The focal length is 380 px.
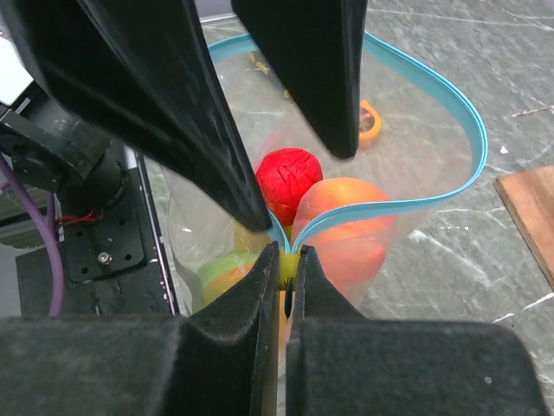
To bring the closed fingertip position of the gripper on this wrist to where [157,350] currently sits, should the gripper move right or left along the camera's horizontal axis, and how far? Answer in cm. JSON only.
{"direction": "left", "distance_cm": 1.6}

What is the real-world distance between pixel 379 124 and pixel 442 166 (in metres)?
0.094

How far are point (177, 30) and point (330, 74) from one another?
0.065m

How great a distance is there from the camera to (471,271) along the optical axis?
0.390 m

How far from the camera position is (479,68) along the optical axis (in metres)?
0.533

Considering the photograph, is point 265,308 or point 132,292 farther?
point 132,292

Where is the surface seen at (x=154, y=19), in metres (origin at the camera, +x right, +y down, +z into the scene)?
(-0.024, -0.037, 0.074)

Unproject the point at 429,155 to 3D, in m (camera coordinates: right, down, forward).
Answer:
(0.191, -0.066, 0.456)

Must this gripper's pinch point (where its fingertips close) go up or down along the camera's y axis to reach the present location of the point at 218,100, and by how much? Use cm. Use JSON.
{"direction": "up", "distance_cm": 4.5}

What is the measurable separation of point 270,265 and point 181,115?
0.053 meters

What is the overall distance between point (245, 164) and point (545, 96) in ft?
1.921

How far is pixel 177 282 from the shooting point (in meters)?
0.379

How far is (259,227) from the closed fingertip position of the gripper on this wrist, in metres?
0.026

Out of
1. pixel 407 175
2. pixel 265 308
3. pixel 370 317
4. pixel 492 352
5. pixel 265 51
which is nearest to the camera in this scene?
pixel 492 352

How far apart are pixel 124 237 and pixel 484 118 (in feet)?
1.545

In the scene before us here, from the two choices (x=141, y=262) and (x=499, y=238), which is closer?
(x=141, y=262)

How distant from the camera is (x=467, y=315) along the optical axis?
36.8 cm

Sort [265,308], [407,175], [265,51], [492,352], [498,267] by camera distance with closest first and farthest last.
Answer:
[492,352], [265,308], [265,51], [498,267], [407,175]

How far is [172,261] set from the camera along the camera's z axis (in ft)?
1.275

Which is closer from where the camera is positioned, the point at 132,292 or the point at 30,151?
the point at 30,151

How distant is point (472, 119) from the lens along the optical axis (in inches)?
7.08

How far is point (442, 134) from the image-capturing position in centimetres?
47.2

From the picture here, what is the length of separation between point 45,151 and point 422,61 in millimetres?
489

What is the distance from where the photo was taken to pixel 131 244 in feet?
1.262

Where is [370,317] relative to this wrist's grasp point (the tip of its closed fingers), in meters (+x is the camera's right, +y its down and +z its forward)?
(0.087, 0.091, 0.217)

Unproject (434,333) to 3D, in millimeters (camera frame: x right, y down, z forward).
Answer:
(14, 11, 32)

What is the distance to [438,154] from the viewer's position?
0.457 meters
